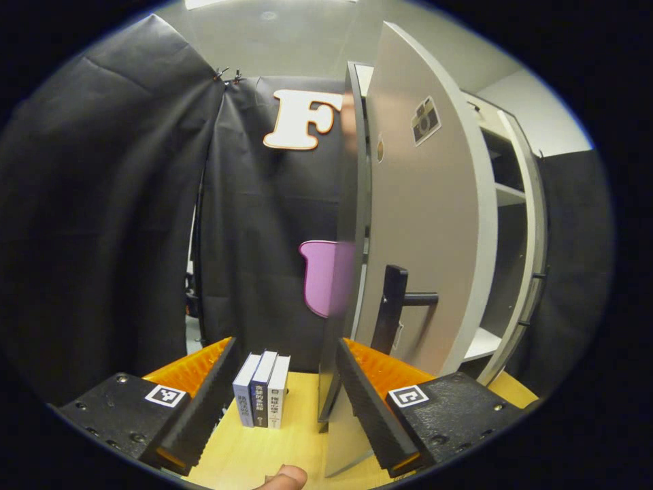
**Quick one: depth of pixel [307, 251]? In centimeters, please. A rough figure will do. Leave out the unit.**
68

**How much depth separates pixel [175, 277] from pixel [294, 384]? In centimeters, please. A rough figure will do. Leave out the unit.**
18

**Tell me how far into the scene pixel [300, 327] sits, measured from the camera. In centimeters, please. A rough figure will do. Leave out the unit.**
71

**Is pixel [281, 332] further away from the camera than pixel [355, 211]? (Y/N)**
Y.

**camera to pixel [250, 171] distance pls
In centimeters, please. A rough figure will do. Leave out the unit.**
64

**Work out how far pixel [355, 211] is from pixel [300, 327]. In centimeters, please. A rough figure will do. Leave out the unit.**
55

